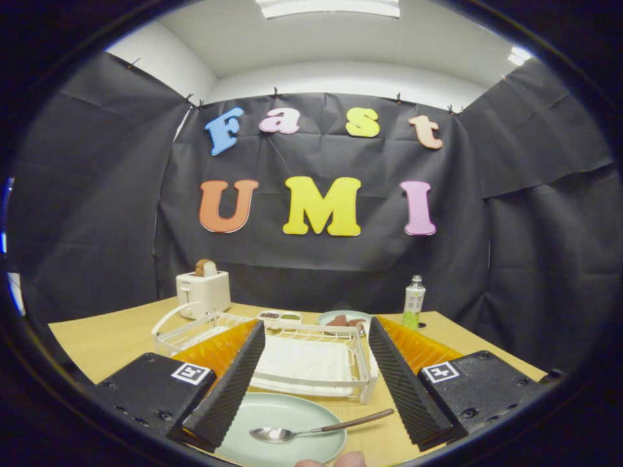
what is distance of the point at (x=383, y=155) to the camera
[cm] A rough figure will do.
94 cm

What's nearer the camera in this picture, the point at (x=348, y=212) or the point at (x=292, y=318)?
The point at (x=292, y=318)

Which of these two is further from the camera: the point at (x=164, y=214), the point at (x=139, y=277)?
The point at (x=164, y=214)

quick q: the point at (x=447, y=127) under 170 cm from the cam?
Yes

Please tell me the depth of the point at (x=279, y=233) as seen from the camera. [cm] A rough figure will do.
91 cm

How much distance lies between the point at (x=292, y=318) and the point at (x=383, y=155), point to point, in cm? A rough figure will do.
92 cm

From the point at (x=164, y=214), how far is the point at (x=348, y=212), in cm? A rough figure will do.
91 cm

